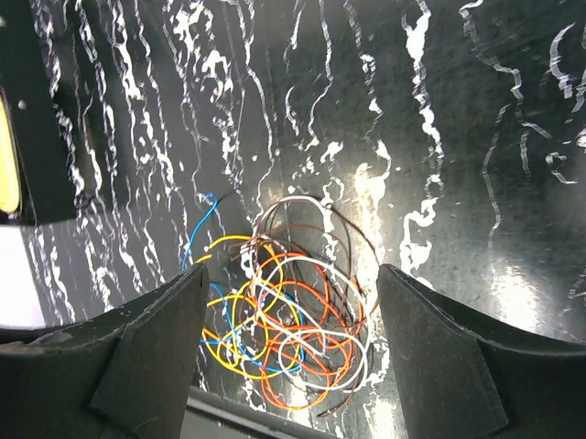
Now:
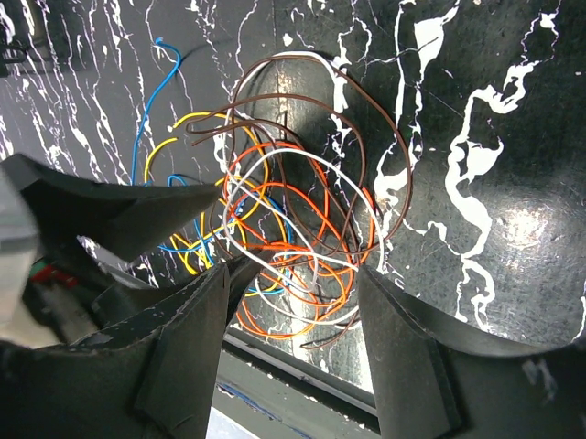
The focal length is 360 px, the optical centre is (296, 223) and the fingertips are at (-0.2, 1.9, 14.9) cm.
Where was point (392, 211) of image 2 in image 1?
[372, 293]
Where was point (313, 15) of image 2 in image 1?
[306, 176]
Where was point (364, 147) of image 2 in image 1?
[348, 252]
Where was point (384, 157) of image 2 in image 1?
[360, 257]
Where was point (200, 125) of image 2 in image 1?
[230, 245]
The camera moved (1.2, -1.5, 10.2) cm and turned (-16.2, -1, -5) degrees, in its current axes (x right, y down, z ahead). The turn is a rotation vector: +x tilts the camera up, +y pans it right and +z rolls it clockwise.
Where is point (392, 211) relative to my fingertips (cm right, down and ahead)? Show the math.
In image 1: (372, 293)
Lens distortion: small
Without the rotation = (372, 293) rotated by (16.2, 1, 5) degrees = (375, 197)
Parallax in x = 375 - 392 = -17 px
Pixels from centre = 375 - 296 = 79 px
Depth = (focal length * move right - pixels from centre * move ahead) / parallax = (360 * 1.2 - 79 * 10.2) / (-17) = (432 - 805.8) / (-17) = -373.8 / (-17) = 22.0 cm
Right of the camera = (x - centre x) * depth / focal length = (392 - 296) * 22.0 / 360 = 5.9 cm
Down from the camera = (y - centre y) * depth / focal length = (211 - 223) * 22.0 / 360 = -0.7 cm
Offset = (right, down, depth) - fingertips = (5.9, -0.7, 22.0) - (-0.2, 1.9, 14.9) = (6.1, -2.6, 7.1) cm
Between the fingers? no
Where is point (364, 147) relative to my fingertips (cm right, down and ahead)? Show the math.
In image 1: (348, 252)
Lens distortion: small
Without the rotation = (348, 252) rotated by (16.2, 1, 5) degrees = (357, 154)
Parallax in x = 357 - 364 = -7 px, too small to triangulate
Depth ~ 20.5 cm
Right of the camera = (x - centre x) * depth / focal length = (364 - 296) * 20.5 / 360 = 3.9 cm
Down from the camera = (y - centre y) * depth / focal length = (147 - 223) * 20.5 / 360 = -4.3 cm
Offset = (right, down, depth) - fingertips = (3.9, -4.3, 20.5) - (-0.2, 1.9, 14.9) = (4.1, -6.2, 5.6) cm
Between the fingers? no
